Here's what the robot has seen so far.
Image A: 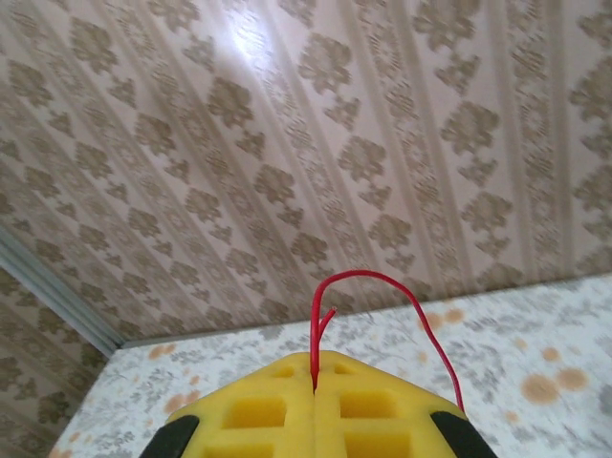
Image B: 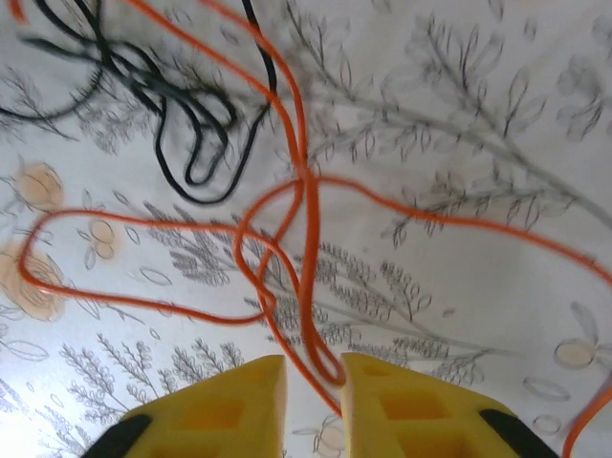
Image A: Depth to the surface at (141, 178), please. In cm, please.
62.3
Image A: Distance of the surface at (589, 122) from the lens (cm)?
43.1
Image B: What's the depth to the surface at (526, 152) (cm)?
8.4
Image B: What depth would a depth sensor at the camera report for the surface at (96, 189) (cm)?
11.6
